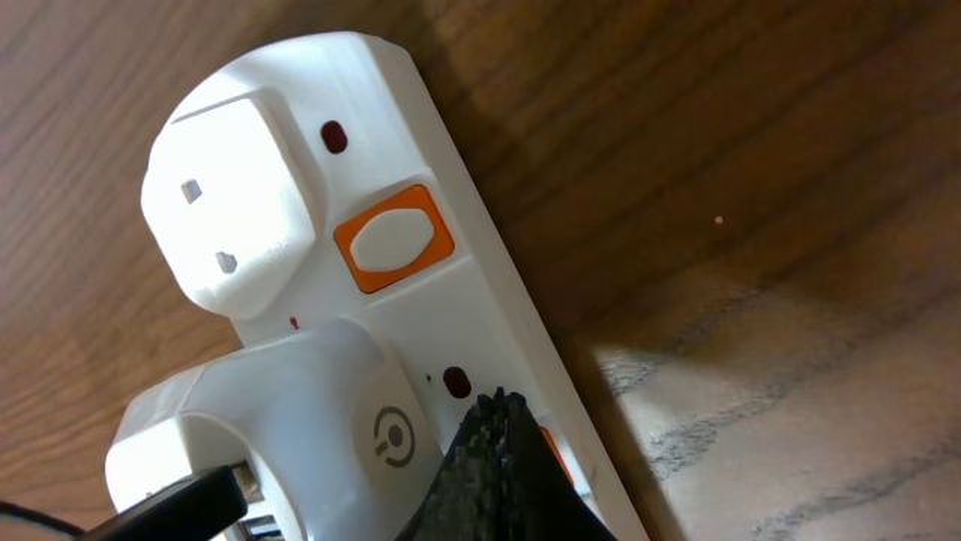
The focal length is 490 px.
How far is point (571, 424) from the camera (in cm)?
10.5
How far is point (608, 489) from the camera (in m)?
0.108
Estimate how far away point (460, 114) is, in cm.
11.3
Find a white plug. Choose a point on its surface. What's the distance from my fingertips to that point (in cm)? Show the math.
Where the fingertips would meet: pixel (475, 447), depth ~ 9.5 cm
White plug: pixel (221, 197), depth ~ 10.8 cm
Ahead = object depth - fingertip depth = 10.8 - 9.5 = 1.3 cm
Right of the fingertips ~ -5.7 cm
Down from the fingertips ~ -5.1 cm
Total distance = sqrt(ahead**2 + right**2 + down**2) = sqrt(1.3**2 + (-5.7)**2 + (-5.1)**2) = 7.8 cm
